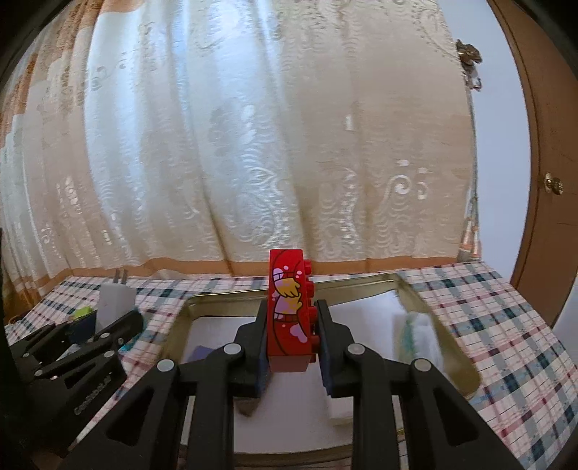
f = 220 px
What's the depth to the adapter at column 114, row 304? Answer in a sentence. Judging by eye, the adapter at column 114, row 304 is 5.2 in from the camera.
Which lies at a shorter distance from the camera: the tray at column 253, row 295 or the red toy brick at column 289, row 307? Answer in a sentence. Comparing the tray at column 253, row 295 with the red toy brick at column 289, row 307, the nearer to the camera is the red toy brick.
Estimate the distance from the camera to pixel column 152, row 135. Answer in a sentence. The distance from the camera to pixel column 152, row 135 is 11.1 in.
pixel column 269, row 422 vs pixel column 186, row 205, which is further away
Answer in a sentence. Between pixel column 269, row 422 and pixel column 186, row 205, the greater distance from the camera belongs to pixel column 186, row 205.
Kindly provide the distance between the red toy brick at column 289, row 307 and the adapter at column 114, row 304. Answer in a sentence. The distance separating the red toy brick at column 289, row 307 and the adapter at column 114, row 304 is roughly 5.7 in.
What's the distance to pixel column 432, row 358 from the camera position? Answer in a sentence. The depth at pixel column 432, row 358 is 5.5 in.
